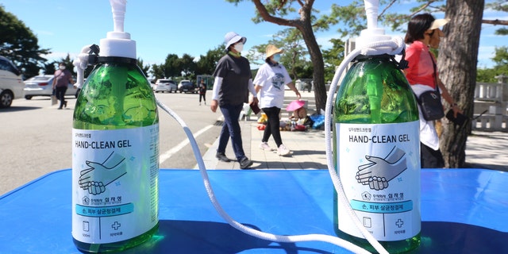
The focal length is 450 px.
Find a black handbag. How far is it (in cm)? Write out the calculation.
Pixel: (431, 101)
Endpoints: (431, 54), (431, 120)
Apparent size = 120 - 54 = 66 px
Physical size: about 61.0 cm
Distance = focal length * physical size / apparent size = 450 * 61.0 / 66 = 415.9 cm
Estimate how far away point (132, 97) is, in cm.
188.2
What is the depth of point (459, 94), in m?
6.387
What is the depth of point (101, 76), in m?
1.850
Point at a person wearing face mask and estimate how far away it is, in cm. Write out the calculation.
Pixel: (427, 80)
Endpoints: (422, 15), (433, 167)
Apparent size = sqrt((433 - 422)^2 + (167 - 15)^2) = 152 px
Physical size: about 152.5 cm
Distance = focal length * physical size / apparent size = 450 * 152.5 / 152 = 451.5 cm
